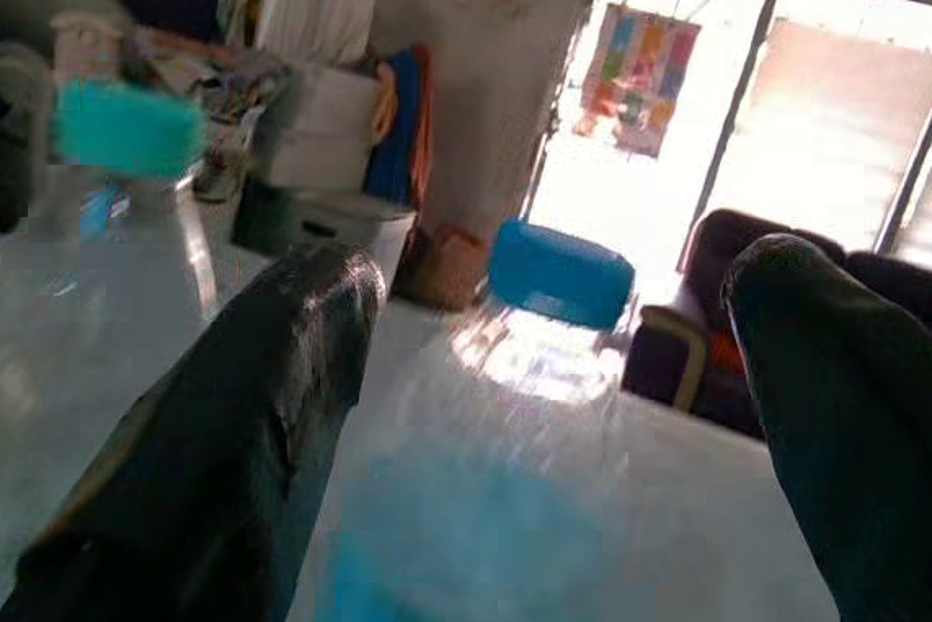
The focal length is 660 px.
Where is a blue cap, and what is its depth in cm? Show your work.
Pixel: (554, 275)
Opposite edges: (492, 255), (628, 297)
Apparent size = √((628 - 492)² + (297 - 255)²) = 142 px
Physical size ≈ 3.0 cm
Distance from the camera = focal length × physical size / apparent size = 660 × 3.0 / 142 = 13.9 cm
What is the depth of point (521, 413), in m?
0.13
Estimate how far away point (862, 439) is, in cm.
6.7
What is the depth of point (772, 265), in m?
0.09
